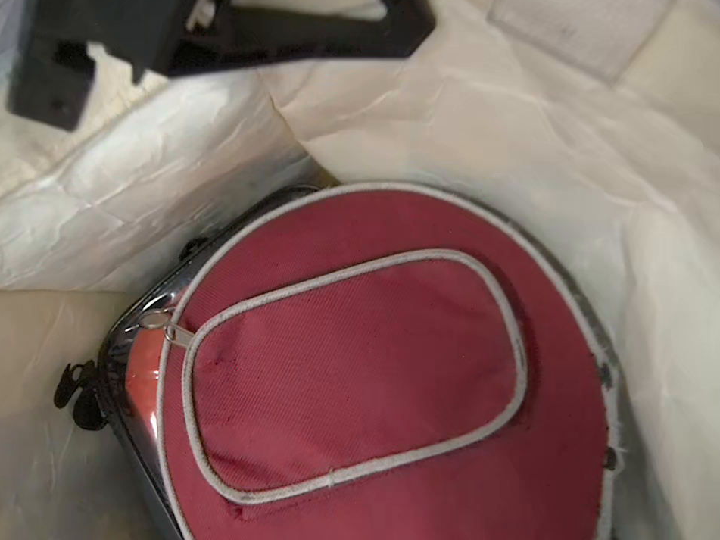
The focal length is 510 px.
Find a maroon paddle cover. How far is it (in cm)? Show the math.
Location: (382, 415)
Endpoints: (163, 460), (603, 460)
Size in pixels = 603 − 163 = 440 px
Actual size ≈ 18.8 cm
Depth = focal length × actual size / size in pixels = 510 × 18.8 / 440 = 21.8 cm
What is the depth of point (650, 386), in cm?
18.9
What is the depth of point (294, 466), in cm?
22.1
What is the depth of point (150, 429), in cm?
24.6
